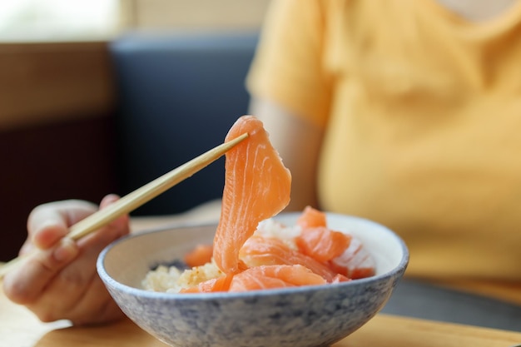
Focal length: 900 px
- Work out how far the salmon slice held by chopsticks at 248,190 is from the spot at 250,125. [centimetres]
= 3.5
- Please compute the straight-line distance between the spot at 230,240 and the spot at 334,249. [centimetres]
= 6.6
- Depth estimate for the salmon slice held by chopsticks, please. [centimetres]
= 47.4
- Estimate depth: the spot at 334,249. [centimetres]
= 49.8
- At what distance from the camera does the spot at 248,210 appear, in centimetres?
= 47.1
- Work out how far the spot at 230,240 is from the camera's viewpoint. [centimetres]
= 46.4
